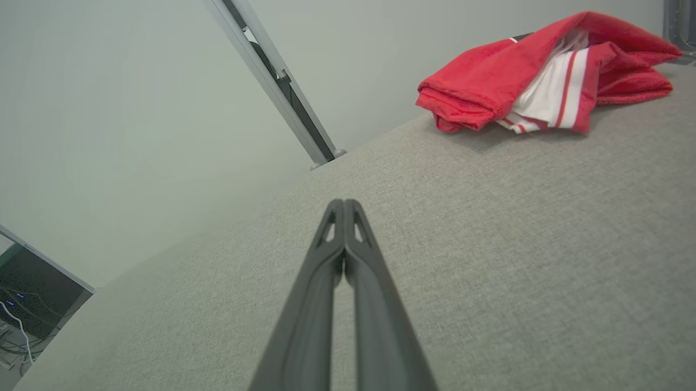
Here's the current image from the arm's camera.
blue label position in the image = blue label not found
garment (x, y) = (489, 76)
